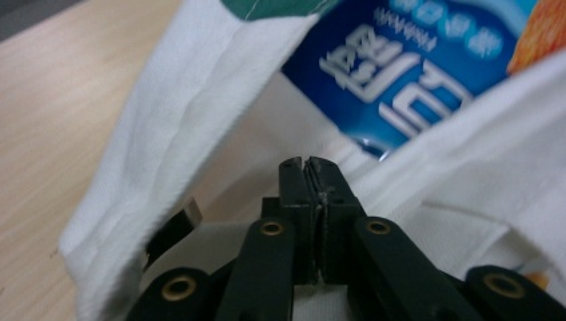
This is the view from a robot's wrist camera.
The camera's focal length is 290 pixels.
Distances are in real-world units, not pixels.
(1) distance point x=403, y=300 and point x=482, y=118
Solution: roughly 9.8 cm
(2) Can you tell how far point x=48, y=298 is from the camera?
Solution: About 16.6 cm from the camera.
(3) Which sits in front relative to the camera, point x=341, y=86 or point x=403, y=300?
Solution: The closer one is point x=403, y=300.
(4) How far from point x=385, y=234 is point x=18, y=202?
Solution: 23.7 cm or so.
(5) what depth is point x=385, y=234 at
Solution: 6.8 cm or so.
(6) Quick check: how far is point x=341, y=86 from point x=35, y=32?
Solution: approx 29.7 cm
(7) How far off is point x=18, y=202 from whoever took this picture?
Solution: Its depth is about 19.2 cm.
